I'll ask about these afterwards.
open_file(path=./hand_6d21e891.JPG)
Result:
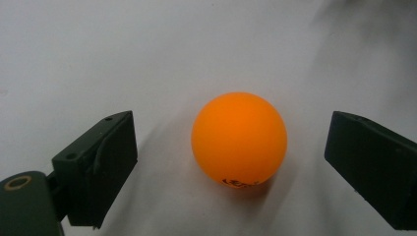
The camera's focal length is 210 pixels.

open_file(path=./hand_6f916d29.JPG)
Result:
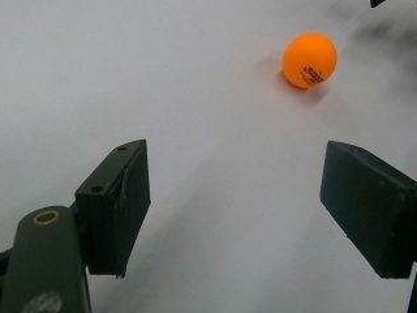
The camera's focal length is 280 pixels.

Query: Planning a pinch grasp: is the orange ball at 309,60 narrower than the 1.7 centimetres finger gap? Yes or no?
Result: no
